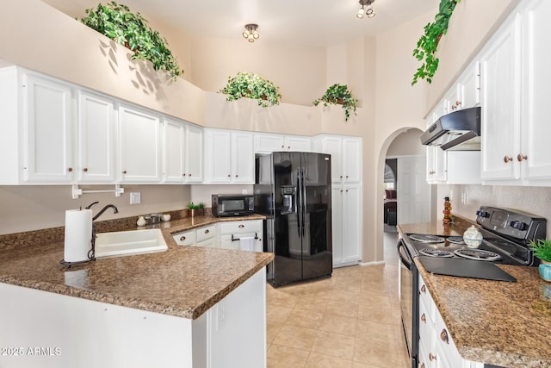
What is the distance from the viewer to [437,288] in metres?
1.19

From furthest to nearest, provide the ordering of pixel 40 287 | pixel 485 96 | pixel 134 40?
1. pixel 134 40
2. pixel 485 96
3. pixel 40 287

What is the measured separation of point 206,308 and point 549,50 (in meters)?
1.54

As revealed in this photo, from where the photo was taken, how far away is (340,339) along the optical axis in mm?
2422

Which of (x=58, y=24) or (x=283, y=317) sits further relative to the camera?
(x=283, y=317)

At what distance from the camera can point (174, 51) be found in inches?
151

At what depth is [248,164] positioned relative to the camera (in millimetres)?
4016

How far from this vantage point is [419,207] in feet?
21.3

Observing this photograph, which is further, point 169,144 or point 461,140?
point 169,144

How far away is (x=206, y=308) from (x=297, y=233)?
2698 millimetres

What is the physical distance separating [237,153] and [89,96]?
2045 millimetres

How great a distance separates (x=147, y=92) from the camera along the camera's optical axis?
2678 millimetres

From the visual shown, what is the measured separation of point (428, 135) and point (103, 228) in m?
2.91

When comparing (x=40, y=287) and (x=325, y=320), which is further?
(x=325, y=320)

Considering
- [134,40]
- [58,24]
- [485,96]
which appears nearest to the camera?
[485,96]

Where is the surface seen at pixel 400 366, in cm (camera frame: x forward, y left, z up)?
(204, -94, -138)

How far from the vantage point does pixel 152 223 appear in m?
3.17

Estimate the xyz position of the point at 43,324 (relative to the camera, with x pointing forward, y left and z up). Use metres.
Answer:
(1.30, 1.12, -0.68)

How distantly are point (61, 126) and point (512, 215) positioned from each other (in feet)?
10.0

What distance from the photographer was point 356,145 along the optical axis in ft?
14.4

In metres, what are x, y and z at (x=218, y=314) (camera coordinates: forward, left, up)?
(1.20, 0.25, -0.58)

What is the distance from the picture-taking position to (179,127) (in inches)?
129

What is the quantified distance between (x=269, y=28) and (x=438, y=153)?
3.04 metres
